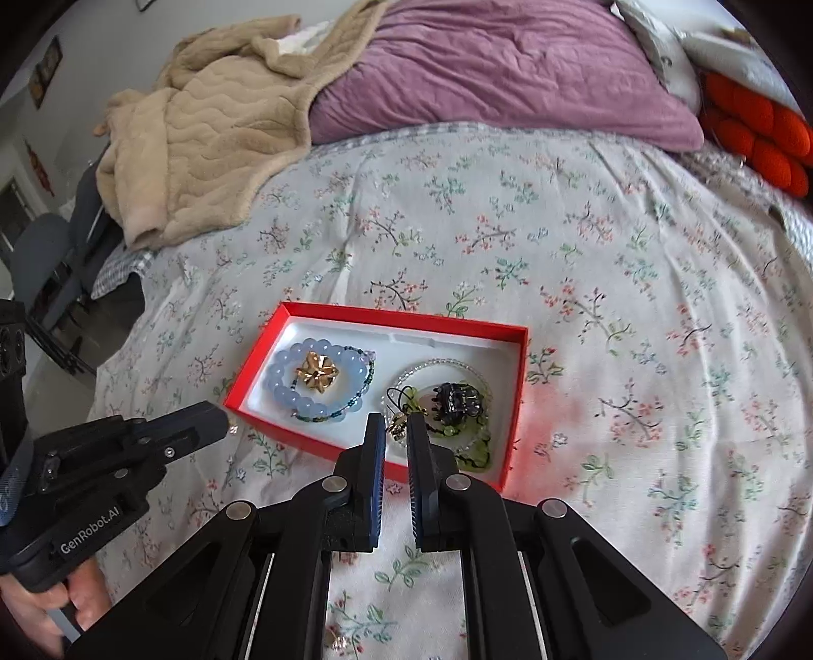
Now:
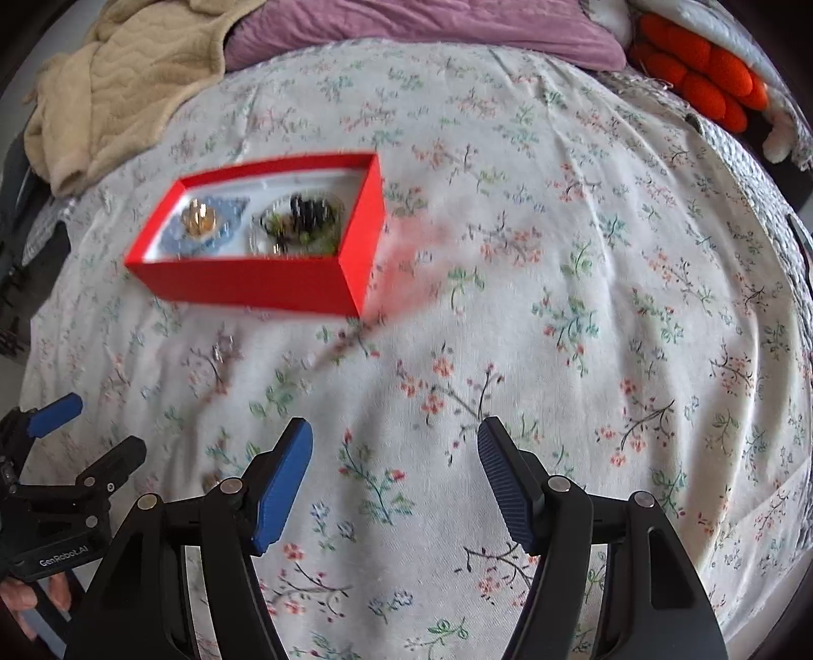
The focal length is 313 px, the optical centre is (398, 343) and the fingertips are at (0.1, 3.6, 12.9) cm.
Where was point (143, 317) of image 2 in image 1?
[242, 449]
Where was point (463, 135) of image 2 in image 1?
[588, 271]
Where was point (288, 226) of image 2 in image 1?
[430, 412]
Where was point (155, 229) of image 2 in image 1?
[258, 365]
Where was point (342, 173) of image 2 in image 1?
[487, 345]
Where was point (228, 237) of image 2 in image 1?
[355, 405]
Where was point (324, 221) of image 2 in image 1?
[475, 416]
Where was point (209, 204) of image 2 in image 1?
[325, 351]
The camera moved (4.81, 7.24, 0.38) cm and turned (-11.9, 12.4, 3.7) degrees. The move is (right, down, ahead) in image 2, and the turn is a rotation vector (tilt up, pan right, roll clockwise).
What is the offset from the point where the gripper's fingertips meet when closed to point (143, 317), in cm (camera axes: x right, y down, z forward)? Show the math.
Same point in image 1: (242, 449)
Lens distortion: too large to triangulate
Estimated depth ≈ 19.9 cm
Right of the camera ≈ -21.5 cm
Down from the camera ≈ -2.2 cm
From the fingertips = (right, down, depth) - fingertips = (-21.5, -2.2, 19.9) - (0.1, 3.6, 12.9) = (-21.6, -5.8, 7.0) cm
Would the fingertips close on that exact spot? no
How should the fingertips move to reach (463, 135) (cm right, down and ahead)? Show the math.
Same point in image 1: (588, 271)
Lens distortion: too large to triangulate
Estimated depth ≈ 24.2 cm
Right of the camera ≈ 6.2 cm
Down from the camera ≈ -19.6 cm
From the fingertips = (right, down, depth) - fingertips = (6.2, -19.6, 24.2) - (0.1, 3.6, 12.9) = (6.1, -23.2, 11.3) cm
Would the fingertips close on that exact spot? no
